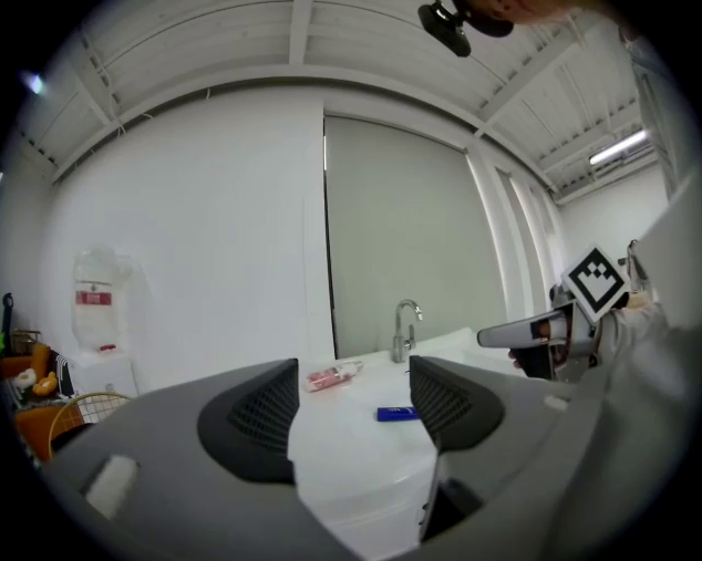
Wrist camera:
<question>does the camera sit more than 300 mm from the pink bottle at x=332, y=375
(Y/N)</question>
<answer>Y.</answer>
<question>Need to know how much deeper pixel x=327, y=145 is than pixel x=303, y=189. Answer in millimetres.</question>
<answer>252 mm.</answer>
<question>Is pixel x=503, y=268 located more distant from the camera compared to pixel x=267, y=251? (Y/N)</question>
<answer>Y.</answer>
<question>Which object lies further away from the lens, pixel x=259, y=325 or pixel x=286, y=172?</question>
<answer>Pixel x=286, y=172 sits farther back.</answer>
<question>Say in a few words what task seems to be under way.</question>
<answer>Picking up items by a sink</answer>
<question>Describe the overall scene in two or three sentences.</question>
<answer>A wide fisheye view looks between two dark, textured gripper fingers toward a white sink or basin surface with a silver faucet, a pinkish bottle lying on its side and a small blue item. White walls and a large pale grey panel rise behind it under a white beamed ceiling. Another device with a black-and-white square marker is on the right, and assorted items, including some orange ones, sit at the far left.</answer>
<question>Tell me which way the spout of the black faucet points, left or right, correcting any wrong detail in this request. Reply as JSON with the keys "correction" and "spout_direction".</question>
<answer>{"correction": "The faucet is silver, not black.", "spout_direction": "right"}</answer>
